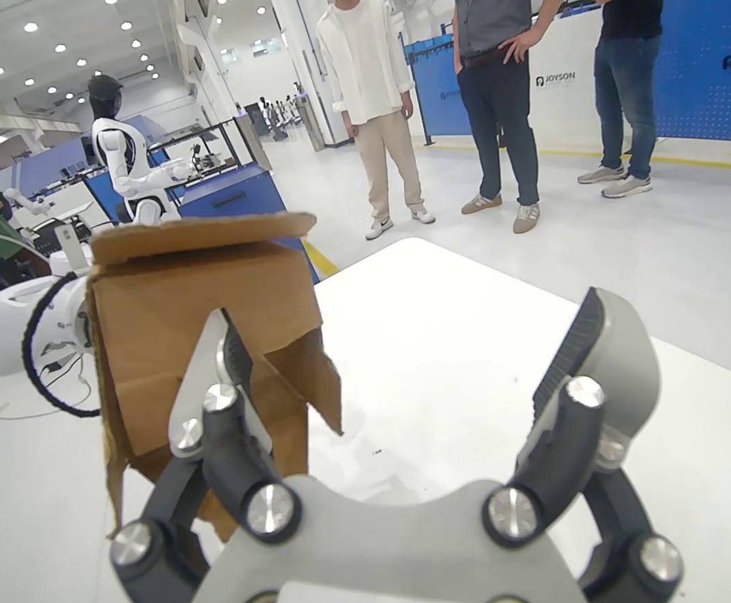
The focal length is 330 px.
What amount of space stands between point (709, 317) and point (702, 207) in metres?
0.98

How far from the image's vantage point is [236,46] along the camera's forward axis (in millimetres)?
5546

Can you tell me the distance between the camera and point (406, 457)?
40.5cm

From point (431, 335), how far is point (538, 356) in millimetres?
169

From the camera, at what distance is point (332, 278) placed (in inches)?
32.60

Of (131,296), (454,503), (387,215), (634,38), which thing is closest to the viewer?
(454,503)

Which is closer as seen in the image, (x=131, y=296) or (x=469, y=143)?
(x=131, y=296)

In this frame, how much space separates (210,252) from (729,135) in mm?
3225

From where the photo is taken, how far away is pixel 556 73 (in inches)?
104.18

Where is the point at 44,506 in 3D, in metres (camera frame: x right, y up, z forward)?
(-1.263, -0.807, 1.247)

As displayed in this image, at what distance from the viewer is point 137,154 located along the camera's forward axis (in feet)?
5.87

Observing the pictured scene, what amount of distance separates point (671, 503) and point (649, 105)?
223.9 cm

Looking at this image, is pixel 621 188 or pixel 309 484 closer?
pixel 309 484

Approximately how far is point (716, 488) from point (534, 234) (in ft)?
6.35

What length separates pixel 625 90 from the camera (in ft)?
5.25

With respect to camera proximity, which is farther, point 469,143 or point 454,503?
point 469,143

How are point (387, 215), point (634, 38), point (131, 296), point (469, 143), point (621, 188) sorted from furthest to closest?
point (469, 143) > point (387, 215) > point (621, 188) > point (634, 38) > point (131, 296)

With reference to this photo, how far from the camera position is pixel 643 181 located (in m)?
1.91

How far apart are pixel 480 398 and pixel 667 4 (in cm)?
308.9

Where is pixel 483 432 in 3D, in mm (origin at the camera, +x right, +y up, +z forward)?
(148, -159, 399)

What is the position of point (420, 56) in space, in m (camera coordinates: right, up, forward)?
(0.748, 3.253, 4.083)

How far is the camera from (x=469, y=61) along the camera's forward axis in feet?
5.51

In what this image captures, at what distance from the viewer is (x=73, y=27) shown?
4.57m
